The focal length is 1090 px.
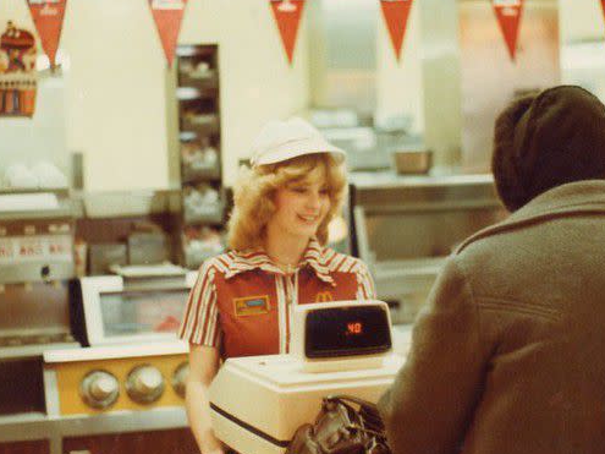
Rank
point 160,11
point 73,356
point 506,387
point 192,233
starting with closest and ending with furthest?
point 506,387, point 160,11, point 73,356, point 192,233

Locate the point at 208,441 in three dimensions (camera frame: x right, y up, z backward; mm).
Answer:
(-223, -506, -2590)

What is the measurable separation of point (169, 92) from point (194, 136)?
0.44m

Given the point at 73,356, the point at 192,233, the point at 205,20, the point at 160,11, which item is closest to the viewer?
the point at 160,11

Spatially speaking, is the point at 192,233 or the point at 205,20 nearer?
the point at 192,233

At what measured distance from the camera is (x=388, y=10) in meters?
3.52

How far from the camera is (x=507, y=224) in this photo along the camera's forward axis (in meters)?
1.68

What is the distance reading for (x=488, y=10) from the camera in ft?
18.2

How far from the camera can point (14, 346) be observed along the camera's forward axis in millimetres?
4243

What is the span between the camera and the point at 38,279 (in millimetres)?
4294

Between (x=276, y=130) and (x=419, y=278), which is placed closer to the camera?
(x=276, y=130)

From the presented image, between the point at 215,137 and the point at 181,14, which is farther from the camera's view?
the point at 215,137

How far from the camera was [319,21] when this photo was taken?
7.40 m

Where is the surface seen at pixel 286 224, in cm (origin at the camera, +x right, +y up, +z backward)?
(-4, 1, -283)

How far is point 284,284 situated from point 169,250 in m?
2.88

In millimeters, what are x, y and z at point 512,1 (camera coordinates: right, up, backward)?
(713, 762, -3659)

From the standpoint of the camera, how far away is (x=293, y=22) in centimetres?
351

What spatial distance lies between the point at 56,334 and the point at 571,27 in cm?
617

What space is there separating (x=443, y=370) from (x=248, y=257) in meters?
1.25

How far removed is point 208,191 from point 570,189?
389 centimetres

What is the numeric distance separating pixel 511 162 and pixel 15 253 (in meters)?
2.90

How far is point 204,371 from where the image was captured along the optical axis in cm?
276

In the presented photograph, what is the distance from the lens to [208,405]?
8.75ft
